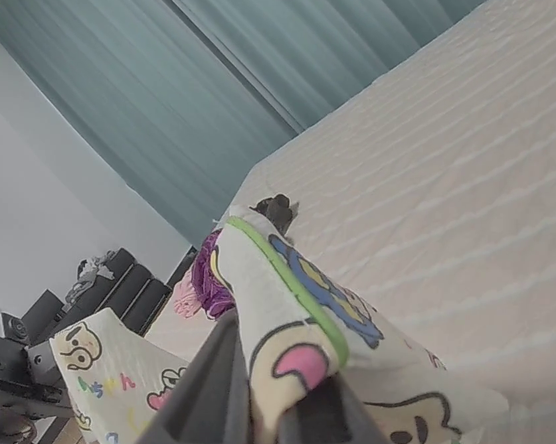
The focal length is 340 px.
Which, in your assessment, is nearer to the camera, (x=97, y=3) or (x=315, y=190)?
(x=315, y=190)

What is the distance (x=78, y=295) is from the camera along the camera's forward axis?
2.28 m

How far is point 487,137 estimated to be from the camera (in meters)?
0.59

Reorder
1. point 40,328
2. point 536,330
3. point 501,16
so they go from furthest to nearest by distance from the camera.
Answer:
point 40,328
point 501,16
point 536,330

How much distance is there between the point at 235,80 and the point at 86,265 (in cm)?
191.3

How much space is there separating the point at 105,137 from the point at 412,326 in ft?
8.79

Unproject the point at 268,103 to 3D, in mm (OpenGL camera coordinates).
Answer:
(-48, 667, -1859)

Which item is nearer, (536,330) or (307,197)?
(536,330)

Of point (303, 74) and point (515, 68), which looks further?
point (303, 74)

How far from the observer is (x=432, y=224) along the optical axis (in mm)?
564

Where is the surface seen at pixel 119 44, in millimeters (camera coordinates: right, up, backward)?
(-1042, 1116, -1879)

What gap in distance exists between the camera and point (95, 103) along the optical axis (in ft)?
7.47

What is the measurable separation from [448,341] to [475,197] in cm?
24.4

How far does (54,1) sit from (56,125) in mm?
1026

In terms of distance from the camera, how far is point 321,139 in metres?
1.34

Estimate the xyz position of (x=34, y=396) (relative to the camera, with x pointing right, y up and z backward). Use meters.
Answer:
(-0.173, -0.140, -0.214)

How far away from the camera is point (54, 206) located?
8.308 ft

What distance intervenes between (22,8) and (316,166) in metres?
2.61

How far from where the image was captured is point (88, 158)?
8.414 ft

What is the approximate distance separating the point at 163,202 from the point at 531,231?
2.71 meters

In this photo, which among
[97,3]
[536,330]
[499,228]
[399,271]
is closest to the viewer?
[536,330]

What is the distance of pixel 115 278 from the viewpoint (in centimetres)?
248.4

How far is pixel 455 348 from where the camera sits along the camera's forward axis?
1.277ft
